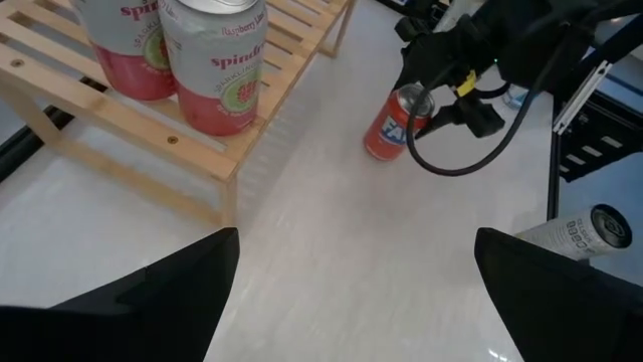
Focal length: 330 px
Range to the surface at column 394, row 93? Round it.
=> Depth: 43 centimetres.
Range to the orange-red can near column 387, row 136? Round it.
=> Depth: 47 centimetres.
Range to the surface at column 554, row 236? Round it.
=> Depth: 41 centimetres.
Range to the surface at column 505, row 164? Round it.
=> Depth: 59 centimetres.
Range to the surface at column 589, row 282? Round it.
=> Depth: 7 centimetres.
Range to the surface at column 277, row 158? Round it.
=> Depth: 48 centimetres.
